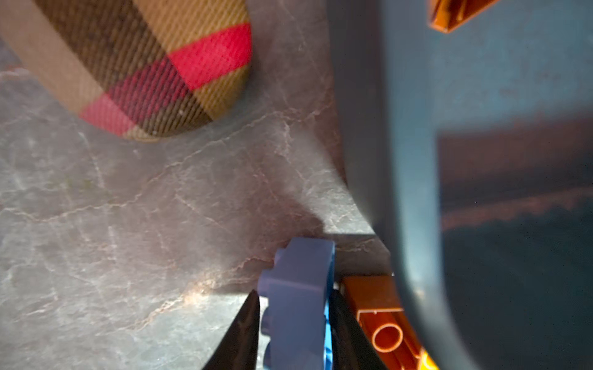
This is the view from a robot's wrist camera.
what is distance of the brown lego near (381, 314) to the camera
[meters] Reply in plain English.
The distance from the camera to the brown lego near (381, 314) is 0.087 m.
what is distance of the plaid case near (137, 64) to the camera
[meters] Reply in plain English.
The distance from the camera to the plaid case near (137, 64) is 0.052 m.
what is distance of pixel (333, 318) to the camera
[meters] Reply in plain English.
The distance from the camera to pixel (333, 318) is 0.080 m.
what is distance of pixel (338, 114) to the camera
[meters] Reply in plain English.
The distance from the camera to pixel (338, 114) is 0.087 m.
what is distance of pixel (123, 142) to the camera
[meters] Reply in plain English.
The distance from the camera to pixel (123, 142) is 0.085 m.
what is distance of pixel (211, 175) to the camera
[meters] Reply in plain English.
The distance from the camera to pixel (211, 175) is 0.090 m.
